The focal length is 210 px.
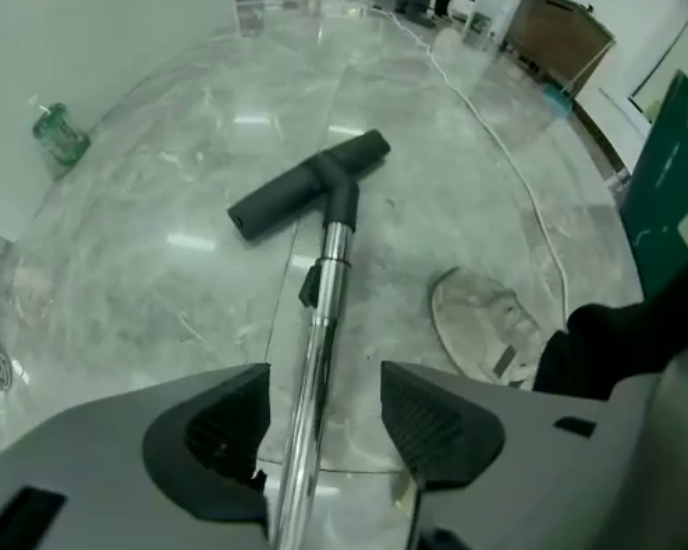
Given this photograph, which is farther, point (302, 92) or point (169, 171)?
point (302, 92)

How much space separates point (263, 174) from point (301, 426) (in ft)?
1.097

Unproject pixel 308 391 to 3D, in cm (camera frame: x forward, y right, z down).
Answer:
(19.1, -3.3, 11.5)

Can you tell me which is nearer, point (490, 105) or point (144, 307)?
point (144, 307)

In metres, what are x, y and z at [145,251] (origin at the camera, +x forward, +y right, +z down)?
(0.228, -0.284, -0.030)

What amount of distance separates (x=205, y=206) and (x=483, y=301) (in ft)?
1.382

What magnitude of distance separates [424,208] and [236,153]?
32.2cm

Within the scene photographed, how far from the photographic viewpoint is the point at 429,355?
23.9 centimetres

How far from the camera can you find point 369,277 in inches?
10.22

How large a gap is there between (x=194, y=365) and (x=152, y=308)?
0.096 metres

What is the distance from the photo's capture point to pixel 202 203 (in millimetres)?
262

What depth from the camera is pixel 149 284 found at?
0.218m

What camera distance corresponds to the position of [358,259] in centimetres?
26.5

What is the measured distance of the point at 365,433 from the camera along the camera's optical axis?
20.6 cm

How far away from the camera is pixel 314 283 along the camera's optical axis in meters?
0.216

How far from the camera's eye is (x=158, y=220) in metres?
0.243

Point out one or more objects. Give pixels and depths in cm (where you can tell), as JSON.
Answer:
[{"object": "wand", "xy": [327, 286], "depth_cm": 21.4}, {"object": "nozzle", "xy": [304, 185], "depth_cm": 24.6}, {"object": "shoe", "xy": [486, 325], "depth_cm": 25.7}, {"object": "green bottle", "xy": [60, 137]}, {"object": "white counter", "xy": [95, 36]}]

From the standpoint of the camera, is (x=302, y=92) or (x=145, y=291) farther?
(x=302, y=92)
